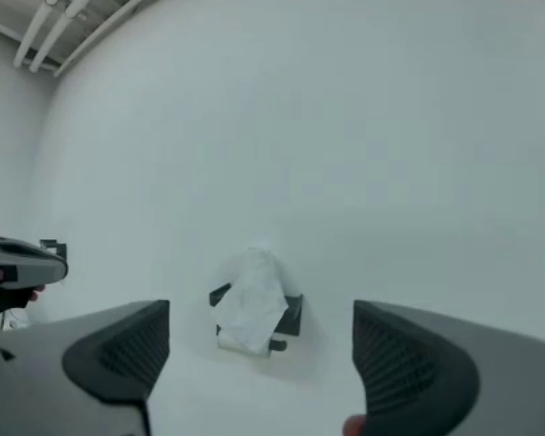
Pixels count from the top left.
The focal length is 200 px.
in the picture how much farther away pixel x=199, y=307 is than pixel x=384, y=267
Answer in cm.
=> 11.1
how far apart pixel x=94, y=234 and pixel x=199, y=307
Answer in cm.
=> 55.0
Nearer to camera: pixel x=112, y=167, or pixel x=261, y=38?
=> pixel x=261, y=38
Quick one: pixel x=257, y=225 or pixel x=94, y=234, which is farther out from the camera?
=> pixel x=94, y=234
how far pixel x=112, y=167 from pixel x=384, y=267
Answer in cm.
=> 88.7
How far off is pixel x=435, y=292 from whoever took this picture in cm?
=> 32.5
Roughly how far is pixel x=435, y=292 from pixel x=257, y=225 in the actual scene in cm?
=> 38.2
